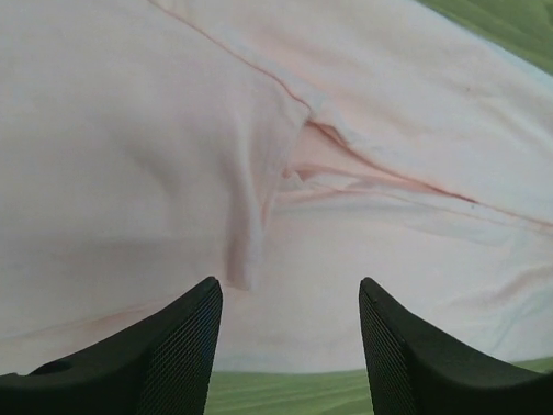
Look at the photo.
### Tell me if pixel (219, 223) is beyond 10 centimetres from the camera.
yes

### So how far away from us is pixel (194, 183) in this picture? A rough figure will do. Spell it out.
twenty-one centimetres

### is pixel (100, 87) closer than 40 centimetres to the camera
yes

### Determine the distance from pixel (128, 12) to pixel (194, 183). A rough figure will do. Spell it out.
eight centimetres

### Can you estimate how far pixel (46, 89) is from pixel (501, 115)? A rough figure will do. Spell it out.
twenty-six centimetres

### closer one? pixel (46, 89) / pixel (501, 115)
pixel (46, 89)

